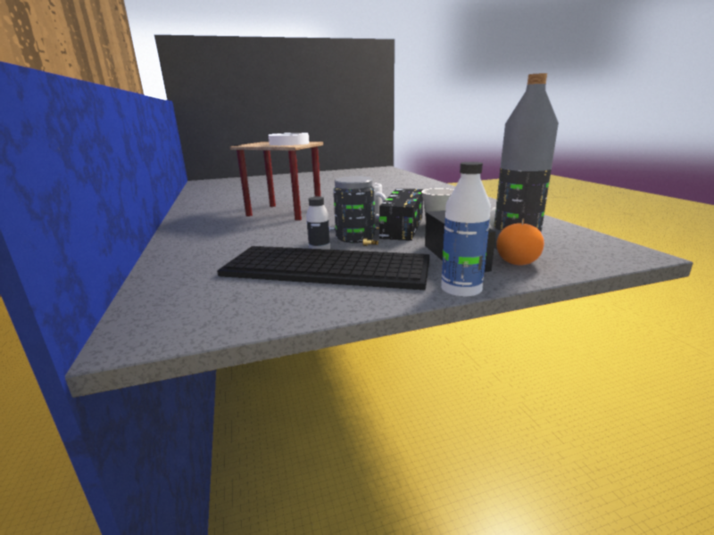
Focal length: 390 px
What distance is the keyboard at pixel (x=330, y=267) from the camera at? Answer in centimetres. Number only.
Answer:
65.6
How far apart are the jar at pixel (x=354, y=209) and the point at (x=309, y=259) in real space, point to point? Answer in centimetres. Number only.
Answer:
16.7
Does the camera see the point at (x=409, y=287) from a shorter distance than the jar at pixel (x=354, y=209)?
Answer:
yes
Estimate how far from the lens the bottle at pixel (x=466, y=234) is. Answer in centimetres. Number only.
Answer:
54.1
is the point at (x=309, y=259) more distant from the lens than the box at pixel (x=401, y=214)
Answer:
no
Is the point at (x=86, y=194) nearer than 100 centimetres to the camera or not?
Answer:
yes
Estimate depth: the point at (x=400, y=202). Answer in centimetres. Number only.
Answer:
83.4
What's the range from the camera to the point at (x=244, y=265)? Answer in centimetres. Number only.
Answer:
67.5
